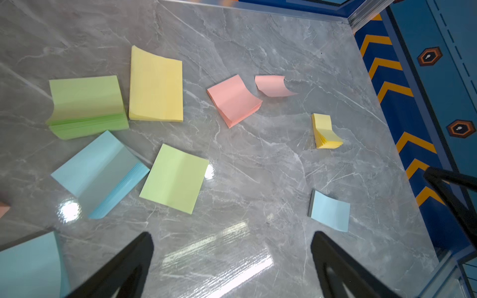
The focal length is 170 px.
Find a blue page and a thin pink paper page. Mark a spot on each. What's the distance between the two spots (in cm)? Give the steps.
Blue page: pixel (328, 211), depth ≈ 34.1 cm
Thin pink paper page: pixel (232, 98), depth ≈ 31.6 cm
Gap across the image ≈ 28.8 cm
Depth gap = 34.1 - 31.6 = 2.5 cm
Straight-line distance = √(gap across the image² + depth gap²) = √(28.8² + 2.5²) = 28.9 cm
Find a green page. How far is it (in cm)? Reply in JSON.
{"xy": [174, 180], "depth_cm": 24.7}
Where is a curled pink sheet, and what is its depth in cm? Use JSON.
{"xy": [270, 84], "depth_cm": 36.2}
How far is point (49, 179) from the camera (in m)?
0.20
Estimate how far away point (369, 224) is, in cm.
39.2
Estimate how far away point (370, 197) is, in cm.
41.2
